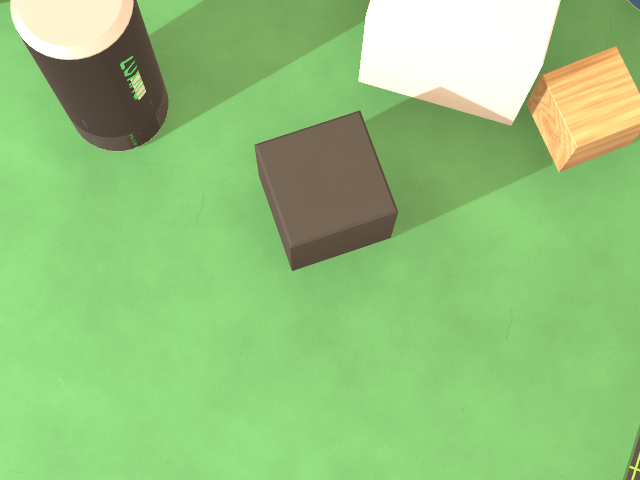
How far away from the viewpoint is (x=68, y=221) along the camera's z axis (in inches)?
23.55

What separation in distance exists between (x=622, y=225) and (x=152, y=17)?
0.918 feet

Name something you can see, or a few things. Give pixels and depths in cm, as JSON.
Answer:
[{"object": "block", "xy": [586, 108], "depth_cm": 57.1}]

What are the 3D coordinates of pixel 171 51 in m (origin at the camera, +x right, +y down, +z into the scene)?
(-0.082, -0.104, 0.622)

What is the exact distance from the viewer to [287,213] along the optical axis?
0.543 m

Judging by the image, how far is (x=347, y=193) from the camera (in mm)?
546

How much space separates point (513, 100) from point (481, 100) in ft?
0.063

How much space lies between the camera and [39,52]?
1.583 ft

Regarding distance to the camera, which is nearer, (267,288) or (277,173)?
(277,173)

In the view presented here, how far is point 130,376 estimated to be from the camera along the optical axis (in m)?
0.579

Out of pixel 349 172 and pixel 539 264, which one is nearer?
pixel 349 172

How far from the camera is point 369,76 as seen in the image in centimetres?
60.6

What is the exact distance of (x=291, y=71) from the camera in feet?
2.032

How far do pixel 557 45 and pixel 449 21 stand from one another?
11.5 centimetres

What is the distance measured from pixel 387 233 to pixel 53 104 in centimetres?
19.5

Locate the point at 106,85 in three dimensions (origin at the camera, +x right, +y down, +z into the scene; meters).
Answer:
(-0.097, -0.071, 0.516)

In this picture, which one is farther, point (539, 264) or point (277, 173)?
point (539, 264)

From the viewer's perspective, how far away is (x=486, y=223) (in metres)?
0.600
